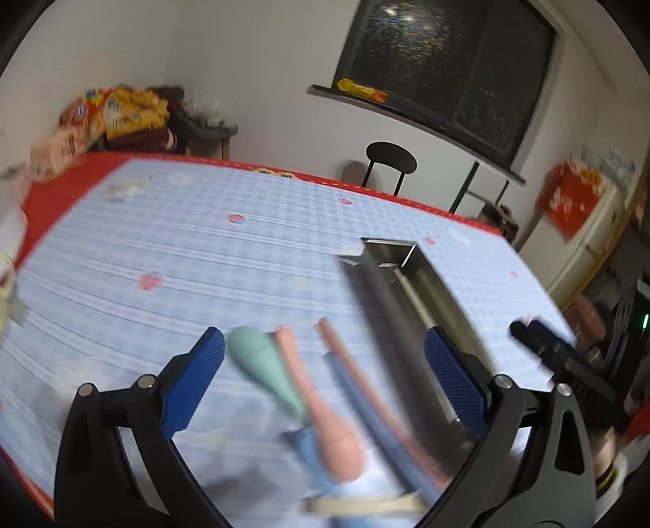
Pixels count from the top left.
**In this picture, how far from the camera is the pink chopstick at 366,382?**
0.208 metres

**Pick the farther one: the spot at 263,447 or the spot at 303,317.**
The spot at 303,317

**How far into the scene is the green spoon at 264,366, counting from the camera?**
0.184 metres

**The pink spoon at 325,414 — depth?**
0.168 metres

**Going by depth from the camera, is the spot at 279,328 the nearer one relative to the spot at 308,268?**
Yes

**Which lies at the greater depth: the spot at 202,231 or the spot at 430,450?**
The spot at 202,231

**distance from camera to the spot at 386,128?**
1.135 metres

